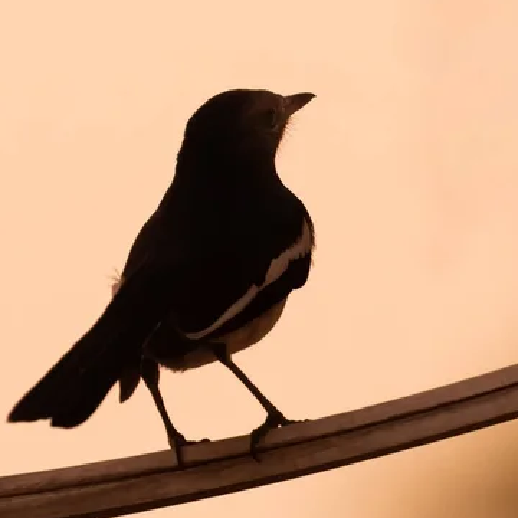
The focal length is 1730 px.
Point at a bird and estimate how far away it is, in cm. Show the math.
Location: (194, 271)
Edge pixels: (74, 426), (307, 92)
Size in the image = √((307 − 74)² + (426 − 92)²) = 407 px
Physical size ≈ 15.3 cm
Depth = focal length × physical size / size in the image = 1730 × 15.3 / 407 = 65.0 cm
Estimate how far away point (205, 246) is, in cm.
64.2
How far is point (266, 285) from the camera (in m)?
0.653
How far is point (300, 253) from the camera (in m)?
0.680
